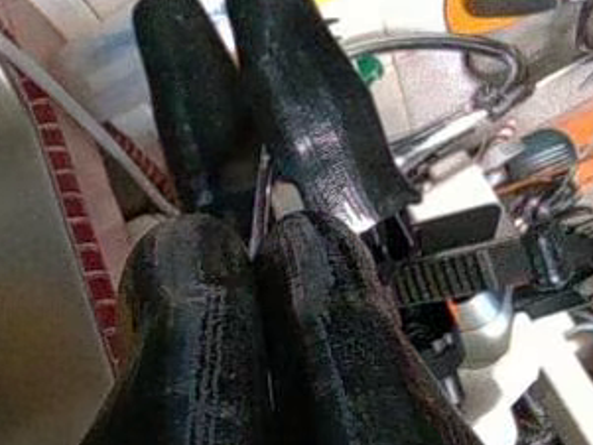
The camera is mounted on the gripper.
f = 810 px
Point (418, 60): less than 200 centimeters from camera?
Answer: yes
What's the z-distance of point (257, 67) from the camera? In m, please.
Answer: 0.165 meters
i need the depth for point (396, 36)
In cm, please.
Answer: 80.9 centimeters
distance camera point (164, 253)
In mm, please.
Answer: 88 millimeters
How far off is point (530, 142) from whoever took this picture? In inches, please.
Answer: 39.0 inches
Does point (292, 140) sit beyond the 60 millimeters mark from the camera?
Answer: yes
